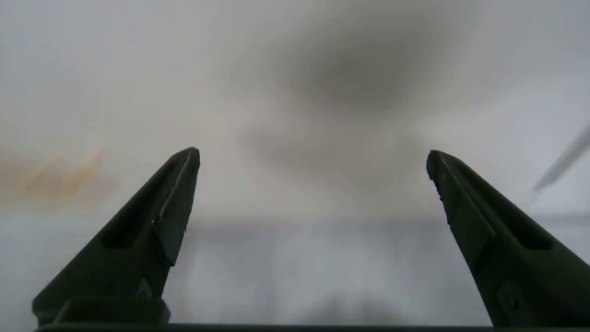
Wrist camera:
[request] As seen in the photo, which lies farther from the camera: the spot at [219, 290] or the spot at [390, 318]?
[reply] spot at [219, 290]
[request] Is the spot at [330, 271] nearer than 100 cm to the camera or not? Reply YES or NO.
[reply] YES.
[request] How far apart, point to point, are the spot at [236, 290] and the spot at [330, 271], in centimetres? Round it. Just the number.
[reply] 32
